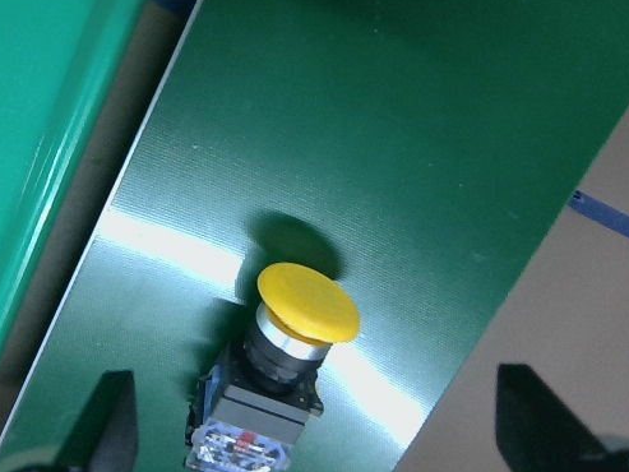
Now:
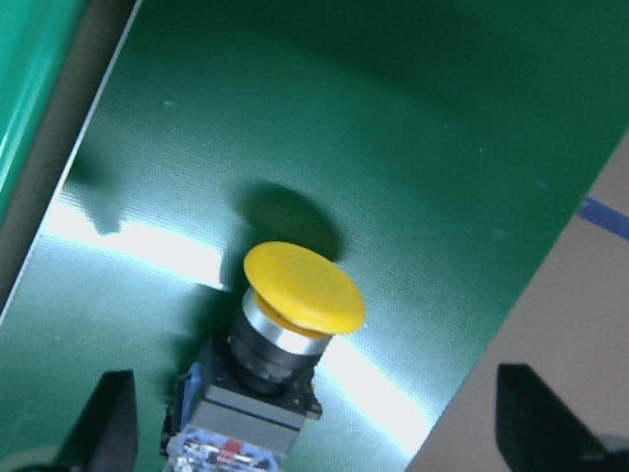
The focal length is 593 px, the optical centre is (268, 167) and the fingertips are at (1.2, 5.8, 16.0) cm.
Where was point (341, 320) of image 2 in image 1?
[339, 331]
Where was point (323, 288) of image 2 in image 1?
[324, 304]
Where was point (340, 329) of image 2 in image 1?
[338, 339]
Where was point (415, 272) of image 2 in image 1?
[405, 289]
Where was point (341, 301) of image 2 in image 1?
[339, 315]
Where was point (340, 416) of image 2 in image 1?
[341, 412]
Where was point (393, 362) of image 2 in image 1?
[389, 366]
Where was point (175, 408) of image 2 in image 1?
[197, 405]
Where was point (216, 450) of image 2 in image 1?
[233, 441]
